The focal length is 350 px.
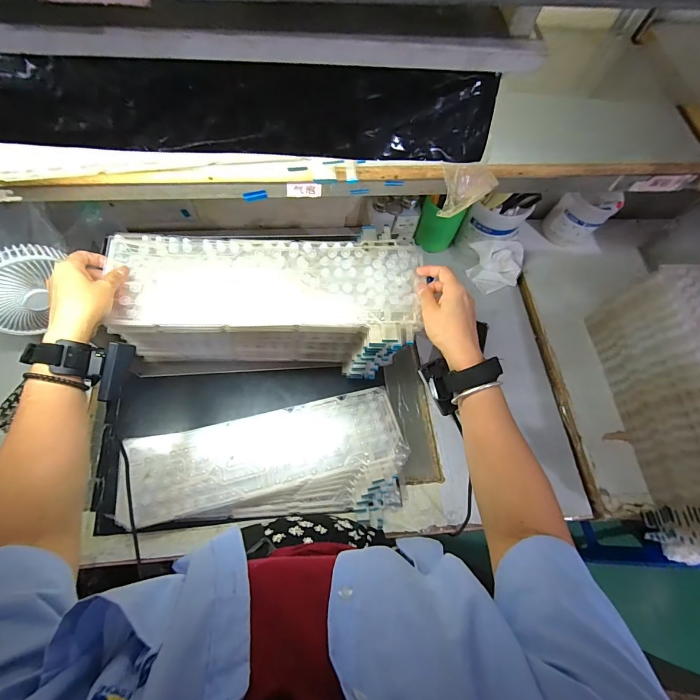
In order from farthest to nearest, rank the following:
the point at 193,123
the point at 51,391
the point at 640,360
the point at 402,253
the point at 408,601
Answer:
the point at 640,360, the point at 402,253, the point at 51,391, the point at 408,601, the point at 193,123

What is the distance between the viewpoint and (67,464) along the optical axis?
1.078 ft

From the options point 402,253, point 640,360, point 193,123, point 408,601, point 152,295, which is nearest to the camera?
point 193,123

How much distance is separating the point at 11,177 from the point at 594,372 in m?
0.904

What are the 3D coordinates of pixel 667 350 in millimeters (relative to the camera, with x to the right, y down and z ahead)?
(506, 0, 591)

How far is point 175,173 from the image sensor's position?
34.2cm

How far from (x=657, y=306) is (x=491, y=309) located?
0.840 ft

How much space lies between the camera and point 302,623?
10.09 inches

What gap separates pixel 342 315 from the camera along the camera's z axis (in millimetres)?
471

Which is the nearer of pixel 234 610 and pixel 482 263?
pixel 234 610

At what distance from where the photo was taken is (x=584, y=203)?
2.436 feet

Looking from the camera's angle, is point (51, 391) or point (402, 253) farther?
point (402, 253)

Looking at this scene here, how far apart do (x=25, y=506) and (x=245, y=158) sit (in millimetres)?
383

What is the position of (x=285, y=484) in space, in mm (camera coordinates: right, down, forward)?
(-102, 207, 532)

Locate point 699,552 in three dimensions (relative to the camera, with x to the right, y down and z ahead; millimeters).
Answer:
(502, 293, 535)

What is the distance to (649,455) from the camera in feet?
2.041

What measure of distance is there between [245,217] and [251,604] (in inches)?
27.55

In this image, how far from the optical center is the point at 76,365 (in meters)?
0.358

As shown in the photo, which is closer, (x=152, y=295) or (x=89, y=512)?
(x=152, y=295)

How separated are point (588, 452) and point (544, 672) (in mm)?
550

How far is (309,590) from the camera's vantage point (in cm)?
28.1

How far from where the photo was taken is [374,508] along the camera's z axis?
0.566 meters

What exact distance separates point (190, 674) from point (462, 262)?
0.781 metres
